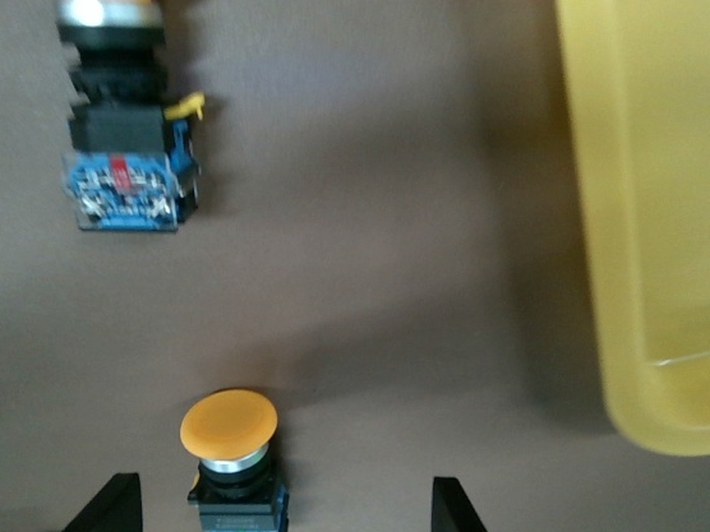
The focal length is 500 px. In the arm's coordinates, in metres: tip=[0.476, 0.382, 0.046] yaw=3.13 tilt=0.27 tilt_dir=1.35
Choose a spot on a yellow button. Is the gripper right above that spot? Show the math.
Yellow button: pixel (233, 421)
Spot straight below the gripper: (306, 396)
Gap right in the picture ≈ -0.028 m
Gap up in the picture ≈ 0.000 m
Picture right, in the arm's axes = (cos(yaw), sin(yaw)) = (cos(3.13), sin(3.13)) = (-1.000, 0.012)
Picture up, in the arm's axes = (-sin(yaw), cos(yaw)) = (-0.012, -1.000)
Move = gap right · picture right + gap up · picture up = -0.028 · (-1.000, 0.012) + 0.000 · (-0.012, -1.000) = (0.028, 0.000) m
Target = tip + move = (0.476, 0.382) + (0.028, 0.000) = (0.504, 0.382) m
Distance to move = √(0.028² + 0.000²) = 0.028 m
Lined up (within 0.02 m)? 0.028 ≥ 0.02, so no
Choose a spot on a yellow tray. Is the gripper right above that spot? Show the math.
Yellow tray: pixel (646, 64)
Spot straight below the gripper: (306, 396)
Gap right in the picture ≈ 0.114 m
Gap up in the picture ≈ 0.129 m
Picture right, in the arm's axes = (cos(yaw), sin(yaw)) = (cos(3.13), sin(3.13)) = (-1.000, 0.012)
Picture up, in the arm's axes = (-sin(yaw), cos(yaw)) = (-0.012, -1.000)
Move = gap right · picture right + gap up · picture up = 0.114 · (-1.000, 0.012) + 0.129 · (-0.012, -1.000) = (-0.116, -0.128) m
Target = tip + move = (0.476, 0.382) + (-0.116, -0.128) = (0.360, 0.254) m
Distance to move = √((-0.116)² + (-0.128)²) = 0.173 m
Lined up (within 0.02 m)? 0.173 ≥ 0.02, so no
